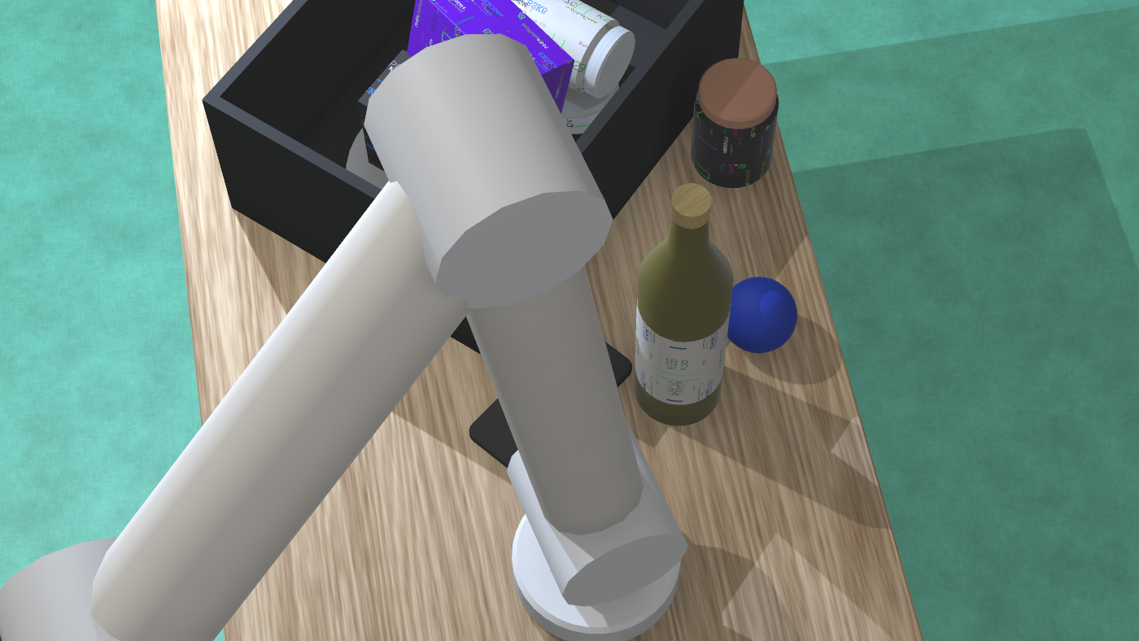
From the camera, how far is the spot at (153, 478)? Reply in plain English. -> 2.6 m, roughly.
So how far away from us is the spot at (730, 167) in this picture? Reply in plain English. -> Close to 1.9 m.
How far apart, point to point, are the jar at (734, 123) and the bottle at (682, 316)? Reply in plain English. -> It's about 0.3 m.
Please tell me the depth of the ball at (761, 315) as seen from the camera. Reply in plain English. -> The depth is 1.8 m.
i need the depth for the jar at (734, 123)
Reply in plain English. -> It's about 1.9 m away.
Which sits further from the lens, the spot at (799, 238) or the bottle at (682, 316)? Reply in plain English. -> The farther one is the spot at (799, 238).
